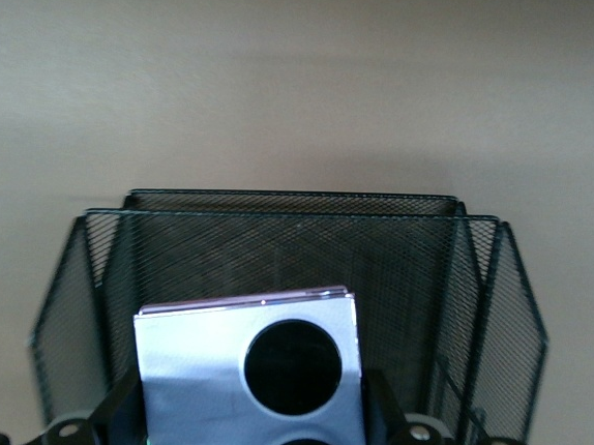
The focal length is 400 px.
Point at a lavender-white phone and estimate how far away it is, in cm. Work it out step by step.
Position in the image: (248, 385)
Edge pixels: (145, 402), (360, 381)
Apparent span = √((360 - 145)² + (402 - 381)²) = 216 px
Real span ≈ 7.4 cm
Distance from the camera = focal length · real span / apparent span = 400 · 7.4 / 216 = 13.7 cm
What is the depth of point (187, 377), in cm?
13.6
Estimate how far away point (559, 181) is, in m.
0.296
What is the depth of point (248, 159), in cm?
28.6
